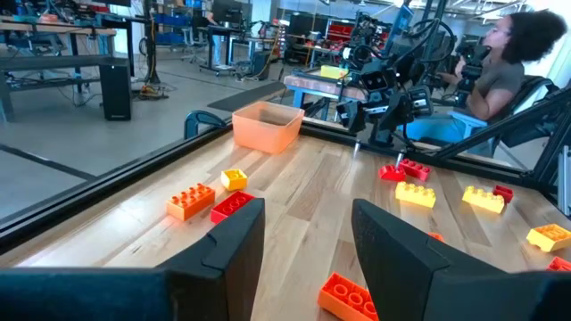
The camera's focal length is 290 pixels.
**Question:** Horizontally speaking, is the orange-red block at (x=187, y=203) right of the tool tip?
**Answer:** no

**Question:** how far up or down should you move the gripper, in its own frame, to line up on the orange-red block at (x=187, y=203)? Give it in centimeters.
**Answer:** down: 12.6 centimeters

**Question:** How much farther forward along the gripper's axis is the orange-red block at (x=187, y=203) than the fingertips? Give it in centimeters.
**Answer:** approximately 24.5 centimeters

